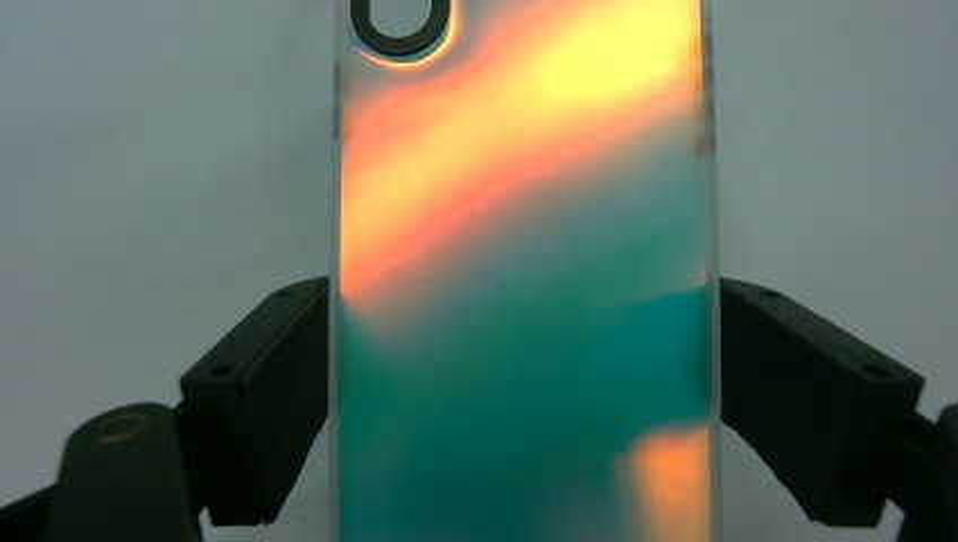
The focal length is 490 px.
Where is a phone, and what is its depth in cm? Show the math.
Position in the image: (523, 398)
Edge pixels: (337, 271), (715, 271)
Apparent size = 715 - 337 = 378 px
Physical size ~ 6.1 cm
Distance from the camera = focal length * physical size / apparent size = 490 * 6.1 / 378 = 7.9 cm
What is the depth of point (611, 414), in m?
0.08
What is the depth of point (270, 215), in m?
0.13
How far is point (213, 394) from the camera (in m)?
0.06
